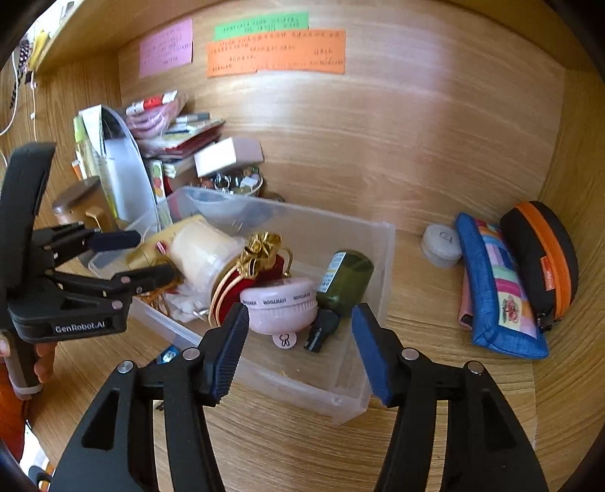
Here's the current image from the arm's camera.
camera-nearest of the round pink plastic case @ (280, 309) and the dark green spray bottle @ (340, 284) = The round pink plastic case
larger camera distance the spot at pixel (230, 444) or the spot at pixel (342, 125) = The spot at pixel (342, 125)
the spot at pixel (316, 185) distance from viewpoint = 13.1 in
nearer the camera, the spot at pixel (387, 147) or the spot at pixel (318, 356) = The spot at pixel (318, 356)
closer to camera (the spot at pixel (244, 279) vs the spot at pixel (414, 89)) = The spot at pixel (244, 279)
